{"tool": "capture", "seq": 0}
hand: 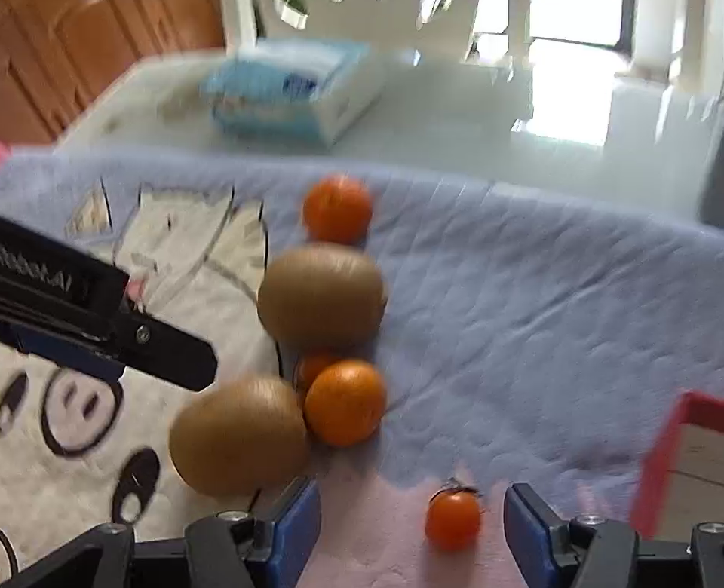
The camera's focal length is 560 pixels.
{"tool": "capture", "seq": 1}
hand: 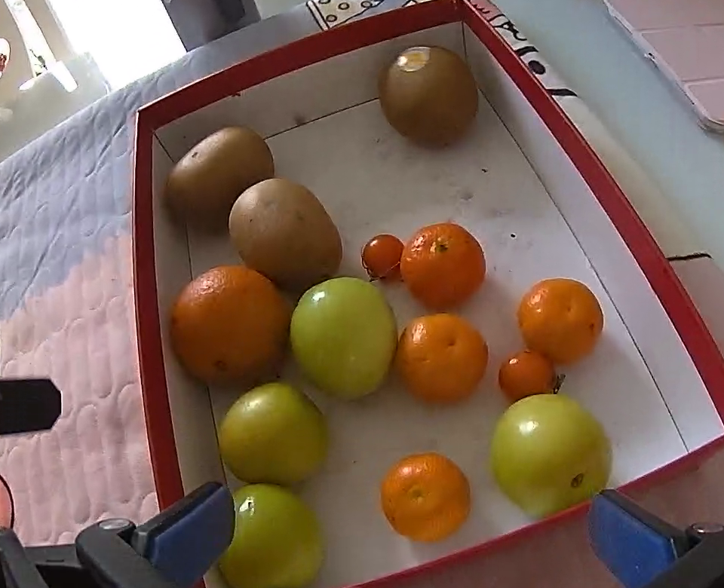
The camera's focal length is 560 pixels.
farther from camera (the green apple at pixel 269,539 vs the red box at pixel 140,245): red box
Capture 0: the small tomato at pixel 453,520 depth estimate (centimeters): 21.3
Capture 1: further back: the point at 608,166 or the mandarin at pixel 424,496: point at 608,166
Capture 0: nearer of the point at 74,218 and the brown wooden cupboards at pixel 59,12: point at 74,218
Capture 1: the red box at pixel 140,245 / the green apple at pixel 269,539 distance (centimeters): 15.9
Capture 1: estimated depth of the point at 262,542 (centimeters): 20.6
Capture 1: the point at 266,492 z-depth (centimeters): 21.9
